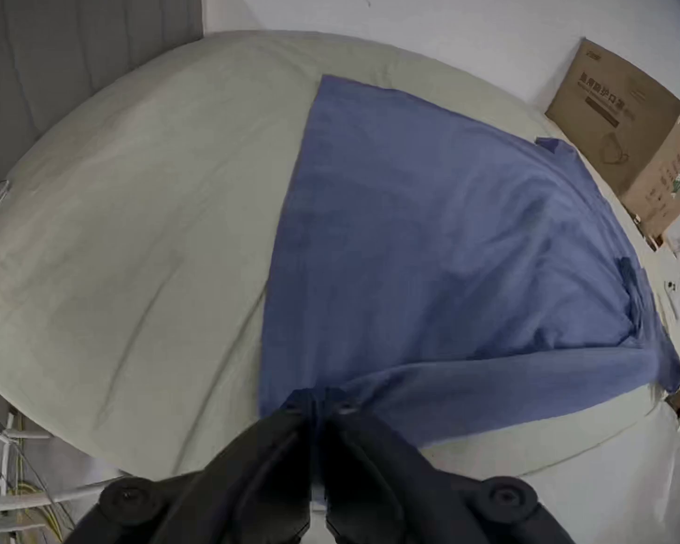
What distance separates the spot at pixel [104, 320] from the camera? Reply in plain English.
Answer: Approximately 11.0 centimetres.
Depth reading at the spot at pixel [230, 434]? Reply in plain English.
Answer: The camera is 10.1 centimetres from the spot at pixel [230, 434].
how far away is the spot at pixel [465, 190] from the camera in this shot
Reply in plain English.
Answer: Somewhere near 24.2 centimetres.
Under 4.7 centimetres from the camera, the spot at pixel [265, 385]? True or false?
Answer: False.
